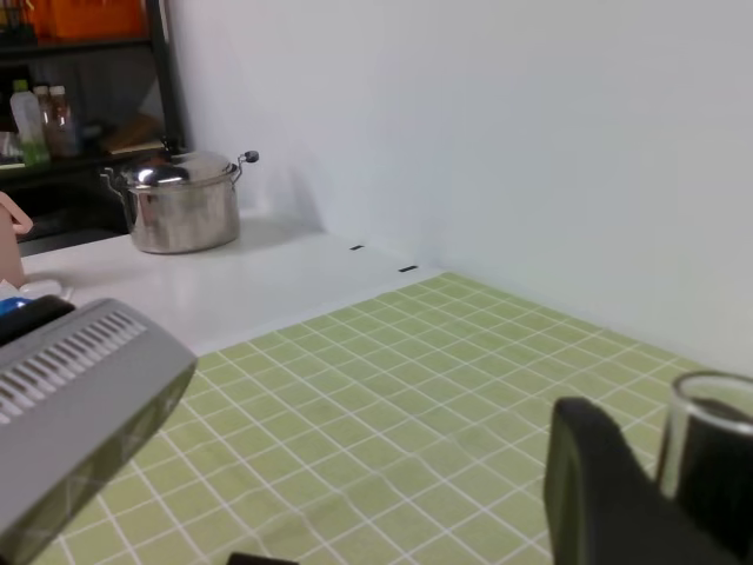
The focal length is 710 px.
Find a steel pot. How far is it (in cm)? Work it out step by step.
Location: (179, 199)
Endpoints: (179, 156), (183, 252)
Size in the image = √((183 - 179)² + (252 - 156)²) = 96 px
True size ≈ 17.7 cm
Depth = focal length · true size / size in the image = 710 · 17.7 / 96 = 130.9 cm
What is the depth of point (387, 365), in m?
0.792
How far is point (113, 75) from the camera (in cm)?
203.1
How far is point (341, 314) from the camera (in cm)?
93.3
